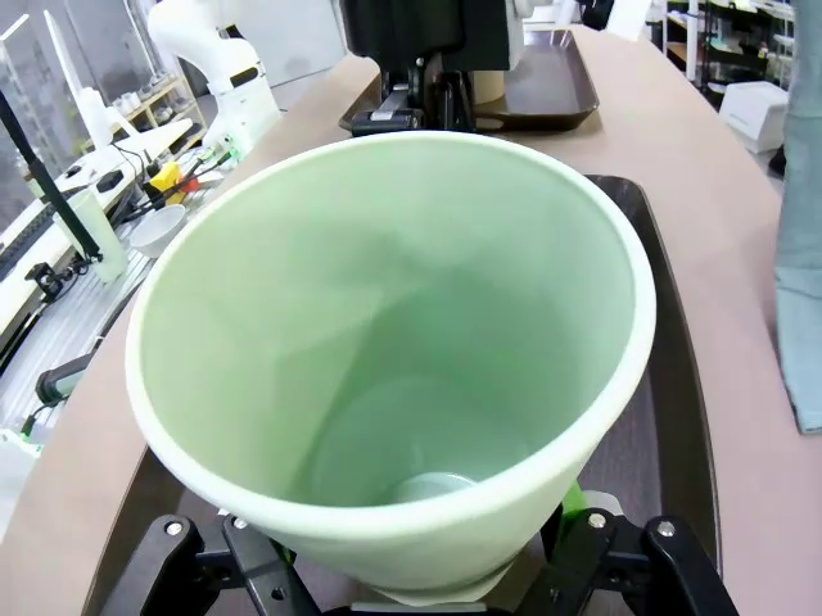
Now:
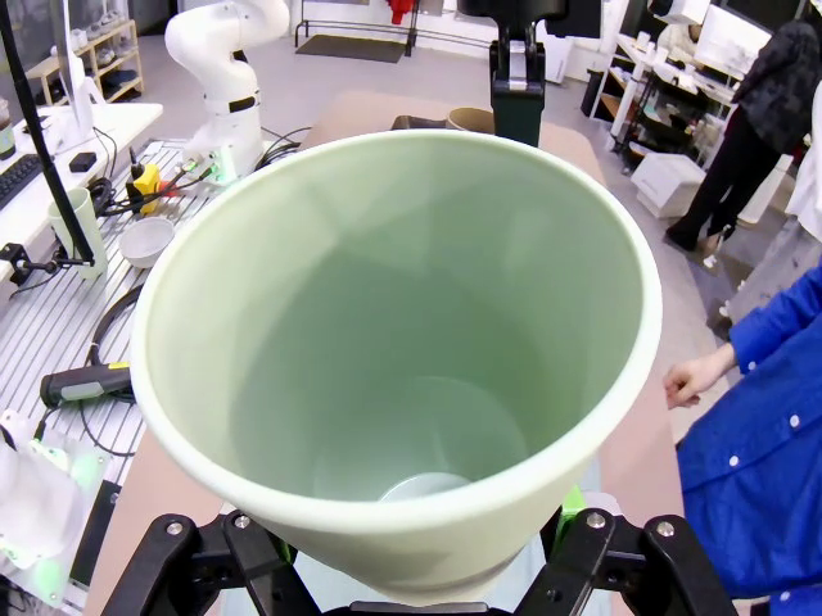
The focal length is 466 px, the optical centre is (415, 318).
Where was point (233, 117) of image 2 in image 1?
[238, 92]
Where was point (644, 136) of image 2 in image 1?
[719, 74]
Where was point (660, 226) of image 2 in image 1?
[762, 161]
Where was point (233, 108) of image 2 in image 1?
[235, 83]
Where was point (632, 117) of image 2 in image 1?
[702, 56]
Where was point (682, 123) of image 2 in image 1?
[753, 49]
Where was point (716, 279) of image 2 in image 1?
out of view
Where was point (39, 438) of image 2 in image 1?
[26, 433]
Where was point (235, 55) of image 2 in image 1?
[228, 32]
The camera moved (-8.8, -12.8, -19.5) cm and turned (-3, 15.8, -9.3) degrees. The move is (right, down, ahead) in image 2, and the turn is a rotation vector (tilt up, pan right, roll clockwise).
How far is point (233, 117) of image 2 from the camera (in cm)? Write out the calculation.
Same point in image 1: (238, 92)
Lens distortion: too large to triangulate
Depth ~ 82.9 cm
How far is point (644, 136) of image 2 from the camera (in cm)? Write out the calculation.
Same point in image 1: (719, 74)
Lens distortion: too large to triangulate
Depth ~ 274.8 cm
